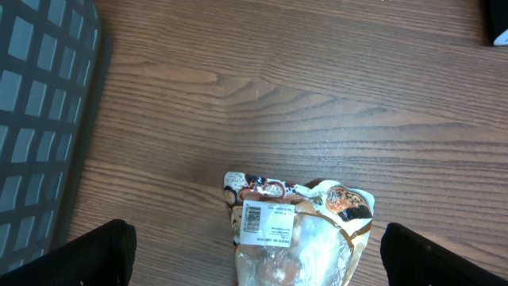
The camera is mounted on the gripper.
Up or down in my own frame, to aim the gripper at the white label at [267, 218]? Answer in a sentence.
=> For pointing at the white label at [267, 218], the required vertical shift in the gripper frame is down.
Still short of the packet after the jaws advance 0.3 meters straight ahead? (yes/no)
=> No
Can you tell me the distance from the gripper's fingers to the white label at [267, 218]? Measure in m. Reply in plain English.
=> Straight-line range from the fingertips to the white label at [267, 218]: 0.152 meters.
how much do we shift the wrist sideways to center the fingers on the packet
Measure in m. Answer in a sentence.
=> Laterally, the packet lies away from the gripper tips by 0.043 meters to the right.
